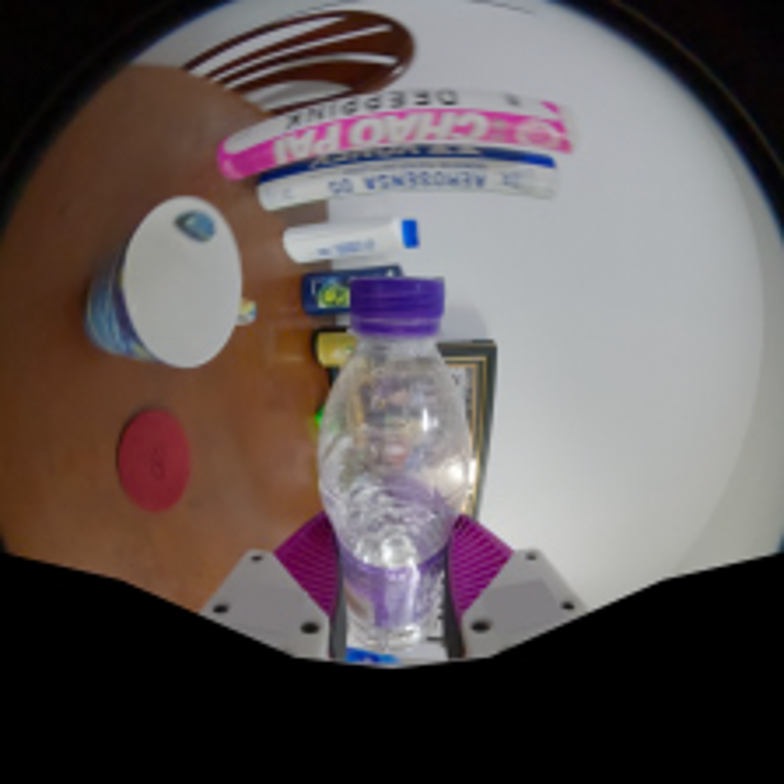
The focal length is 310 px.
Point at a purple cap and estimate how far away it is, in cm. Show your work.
Position in the image: (397, 299)
Endpoints: (397, 278), (397, 334)
Apparent size = 334 − 278 = 56 px
True size ≈ 1.7 cm
Depth = focal length × true size ÷ apparent size = 310 × 1.7 ÷ 56 = 9.4 cm
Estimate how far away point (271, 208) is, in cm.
34.3
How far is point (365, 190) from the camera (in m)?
0.319
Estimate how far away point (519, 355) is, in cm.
64.3
